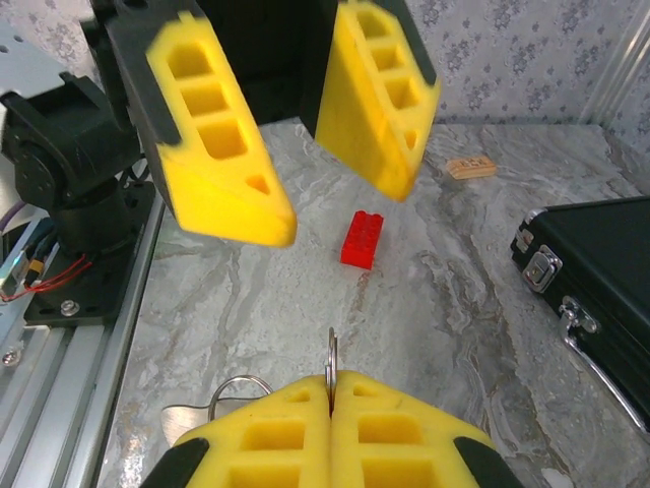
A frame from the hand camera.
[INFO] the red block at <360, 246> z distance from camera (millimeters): 388
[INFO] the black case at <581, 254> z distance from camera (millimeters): 329
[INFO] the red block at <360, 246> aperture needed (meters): 0.030
